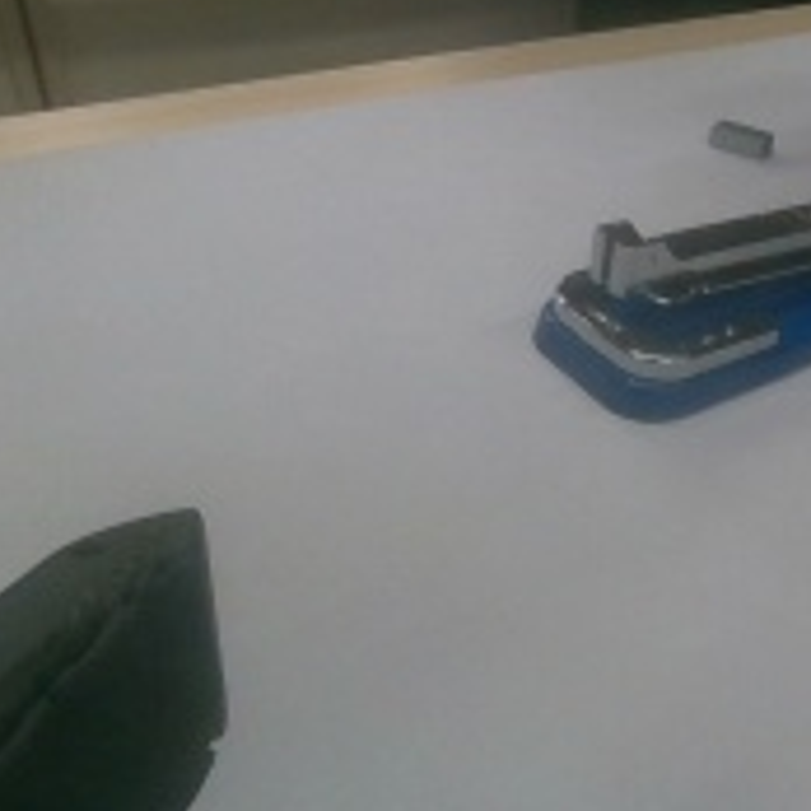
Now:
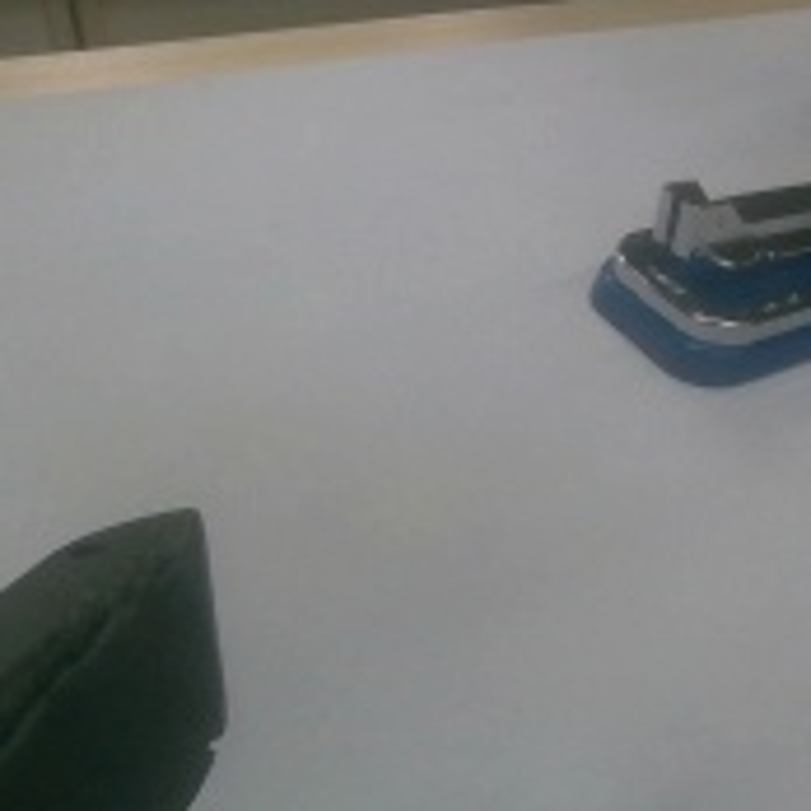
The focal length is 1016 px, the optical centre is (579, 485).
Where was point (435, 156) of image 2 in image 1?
[384, 204]
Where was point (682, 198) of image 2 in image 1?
[616, 238]
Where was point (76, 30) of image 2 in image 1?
[41, 87]
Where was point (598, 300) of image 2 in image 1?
[542, 342]
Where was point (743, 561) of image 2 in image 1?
[686, 591]
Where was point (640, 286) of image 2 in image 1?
[580, 326]
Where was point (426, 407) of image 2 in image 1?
[374, 454]
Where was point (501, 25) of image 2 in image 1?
[451, 71]
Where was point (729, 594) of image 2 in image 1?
[672, 624]
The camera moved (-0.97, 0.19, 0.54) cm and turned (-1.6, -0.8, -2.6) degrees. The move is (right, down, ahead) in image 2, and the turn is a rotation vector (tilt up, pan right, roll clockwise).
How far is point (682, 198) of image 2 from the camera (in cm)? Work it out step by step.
In image 1: (616, 238)
Lens distortion: small
With the camera's turn undone = (616, 238) rotated by (1.6, 0.8, 2.6) degrees = (642, 210)
Disparity in x = 642 − 682 = -40 px
Pixels from centre = 642 − 579 = 63 px
Depth = (focal length × move right − pixels from centre × move ahead) ÷ disparity = (1016 × (-0.97) − 63 × 0.54) ÷ (-40) = (-985.52 − 34.02) ÷ (-40) = -1019.54 ÷ (-40) = 25.5 cm
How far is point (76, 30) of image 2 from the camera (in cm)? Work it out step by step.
In image 1: (41, 87)
Lens distortion: small
With the camera's turn undone = (41, 87) rotated by (1.6, 0.8, 2.6) degrees = (72, 33)
Disparity in x = 72 − 76 = -4 px, too small to triangulate
Depth ≈ 133.4 cm
